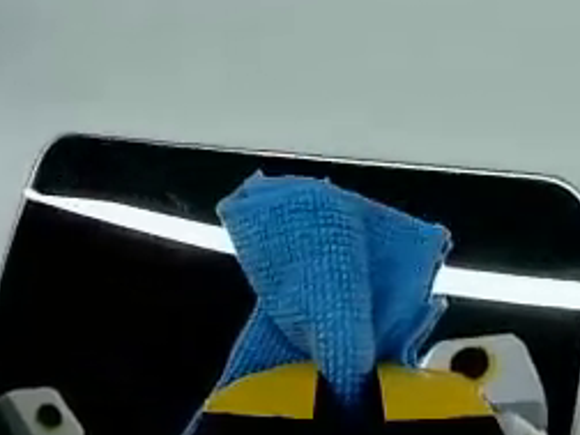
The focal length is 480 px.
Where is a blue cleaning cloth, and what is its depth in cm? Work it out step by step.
Pixel: (337, 263)
Edge pixels: (322, 374), (338, 190)
Span in pixels = sqrt((338 - 322)^2 + (374 - 190)^2) = 185 px
Actual span: about 4.2 cm
Distance = focal length * actual span / span in pixels = 480 * 4.2 / 185 = 10.9 cm
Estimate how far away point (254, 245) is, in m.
0.11
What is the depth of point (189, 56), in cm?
21.0
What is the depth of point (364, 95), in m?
0.17
